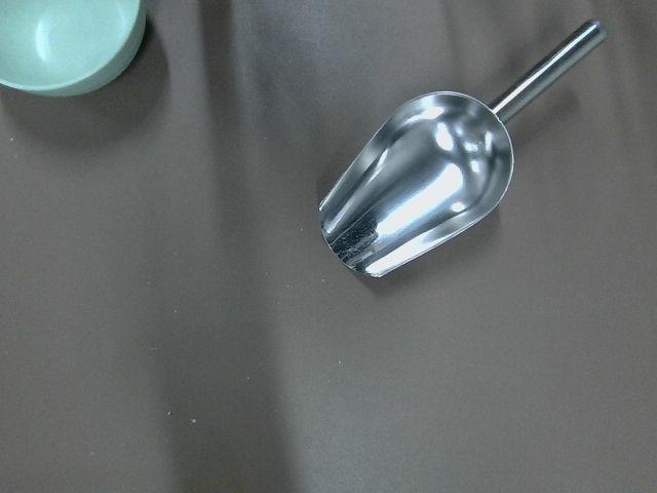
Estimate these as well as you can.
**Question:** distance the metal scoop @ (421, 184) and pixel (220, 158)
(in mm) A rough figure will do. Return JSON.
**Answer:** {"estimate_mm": 155}

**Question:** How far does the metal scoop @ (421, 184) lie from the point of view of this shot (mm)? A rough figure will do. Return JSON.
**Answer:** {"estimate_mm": 340}

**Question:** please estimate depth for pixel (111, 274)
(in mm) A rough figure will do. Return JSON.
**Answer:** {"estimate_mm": 362}

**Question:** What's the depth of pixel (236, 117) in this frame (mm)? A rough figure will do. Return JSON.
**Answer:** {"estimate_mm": 370}

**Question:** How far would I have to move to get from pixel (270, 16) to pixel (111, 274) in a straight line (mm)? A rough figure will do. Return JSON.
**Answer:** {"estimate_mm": 236}

